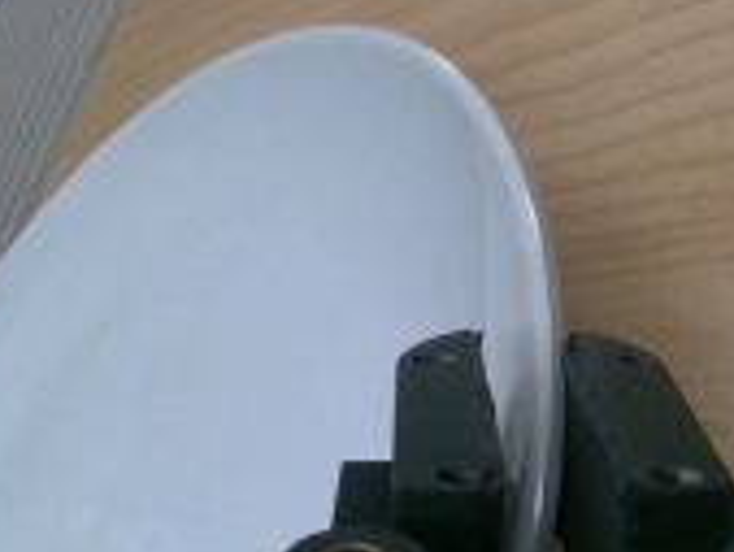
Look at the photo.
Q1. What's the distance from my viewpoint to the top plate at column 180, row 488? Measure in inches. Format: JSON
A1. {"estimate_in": 7.7}

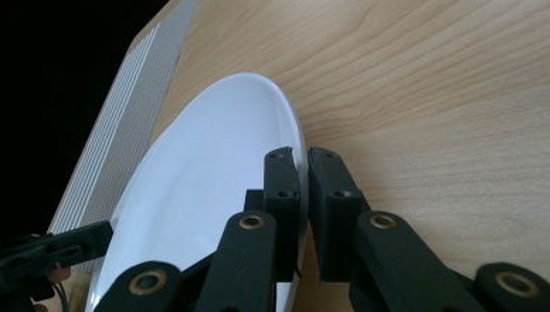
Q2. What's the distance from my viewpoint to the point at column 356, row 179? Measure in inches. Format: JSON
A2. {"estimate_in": 5.6}

